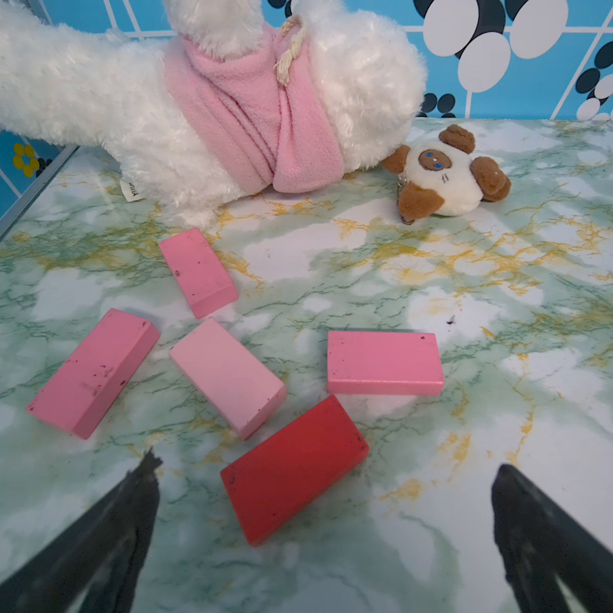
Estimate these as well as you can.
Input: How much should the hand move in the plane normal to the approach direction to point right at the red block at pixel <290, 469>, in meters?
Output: Left 0.012 m / down 0.046 m.
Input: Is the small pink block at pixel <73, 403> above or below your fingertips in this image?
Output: Above.
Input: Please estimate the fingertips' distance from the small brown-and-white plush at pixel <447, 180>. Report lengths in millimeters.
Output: 230 mm.
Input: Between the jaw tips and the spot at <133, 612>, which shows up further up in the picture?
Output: The jaw tips.
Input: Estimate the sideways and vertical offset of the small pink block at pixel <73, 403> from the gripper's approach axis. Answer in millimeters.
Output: Left 119 mm / down 33 mm.
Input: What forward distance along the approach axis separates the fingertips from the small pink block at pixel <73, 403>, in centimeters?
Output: 6.2 cm.
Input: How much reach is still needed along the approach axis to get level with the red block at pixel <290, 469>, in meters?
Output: 0.039 m.
